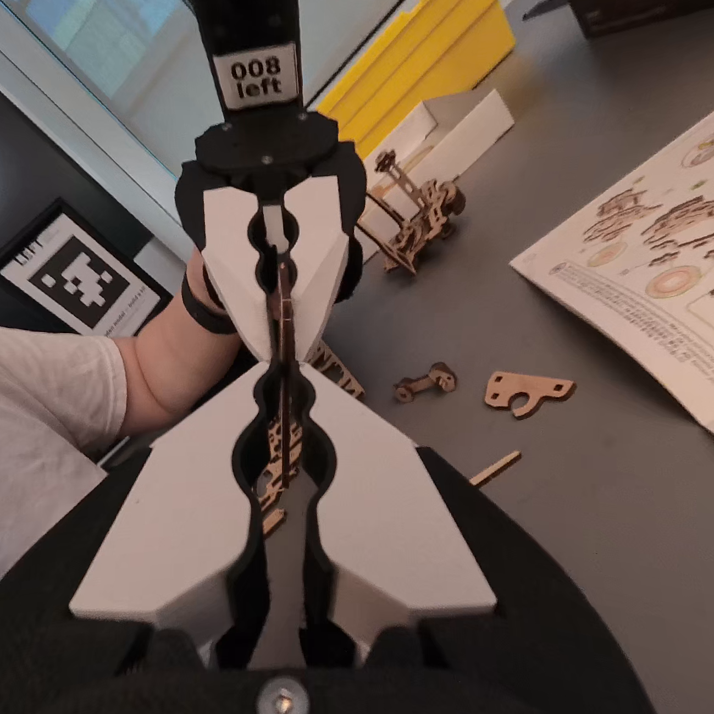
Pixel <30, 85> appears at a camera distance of 231cm.
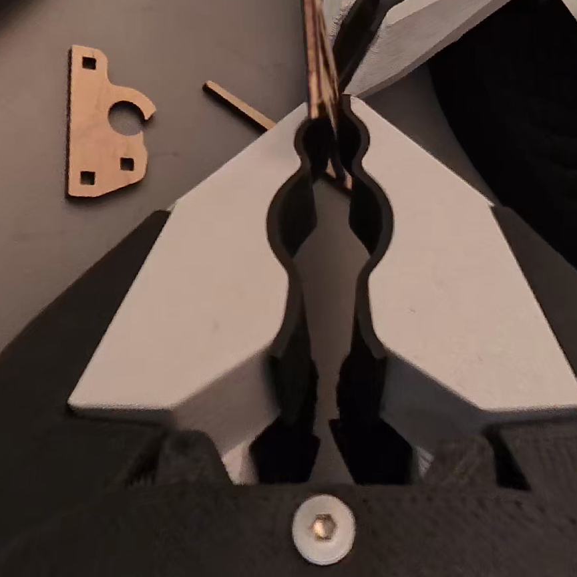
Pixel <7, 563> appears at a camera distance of 6cm.
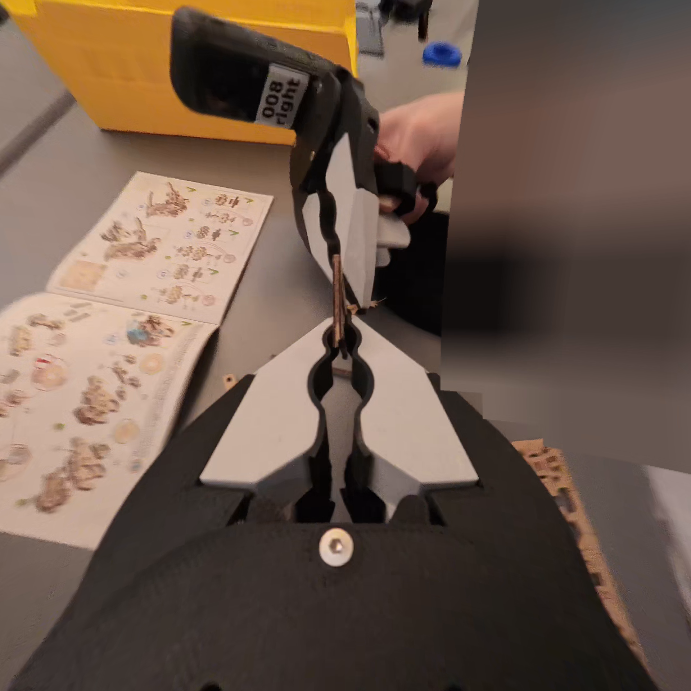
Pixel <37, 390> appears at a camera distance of 19cm.
